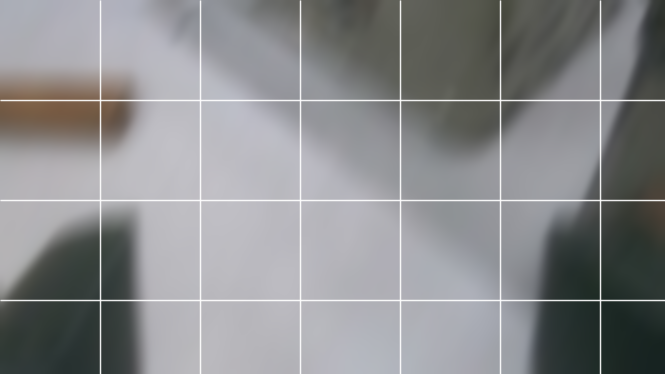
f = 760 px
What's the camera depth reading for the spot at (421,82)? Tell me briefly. The depth is 201 mm.
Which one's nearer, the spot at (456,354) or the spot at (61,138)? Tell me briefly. The spot at (456,354).
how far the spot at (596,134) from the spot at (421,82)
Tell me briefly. Just about 52 mm.
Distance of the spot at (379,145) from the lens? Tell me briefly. I'd say 220 mm.
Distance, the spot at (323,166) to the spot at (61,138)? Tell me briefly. roughly 84 mm
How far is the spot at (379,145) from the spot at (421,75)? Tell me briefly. That's roughly 29 mm.
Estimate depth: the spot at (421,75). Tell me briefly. I'd estimate 198 mm.
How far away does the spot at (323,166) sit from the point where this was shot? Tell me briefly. Around 219 mm.
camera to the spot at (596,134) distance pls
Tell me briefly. Its depth is about 214 mm.
